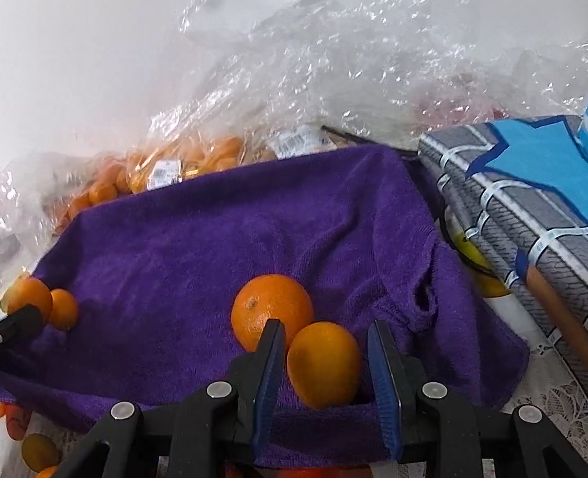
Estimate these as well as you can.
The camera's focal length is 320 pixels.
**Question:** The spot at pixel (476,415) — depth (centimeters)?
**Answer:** I'd say 6.5 centimeters.

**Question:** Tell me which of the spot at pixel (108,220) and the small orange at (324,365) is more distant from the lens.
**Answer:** The spot at pixel (108,220) is farther.

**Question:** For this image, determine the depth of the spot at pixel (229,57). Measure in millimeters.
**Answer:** Depth: 341 millimeters.

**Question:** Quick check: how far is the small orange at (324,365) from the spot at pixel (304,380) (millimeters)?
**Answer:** It's about 10 millimeters.

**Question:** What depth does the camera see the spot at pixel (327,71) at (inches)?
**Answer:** Looks like 12.3 inches.

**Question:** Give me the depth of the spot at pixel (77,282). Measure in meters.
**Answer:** I'd estimate 0.260 meters.

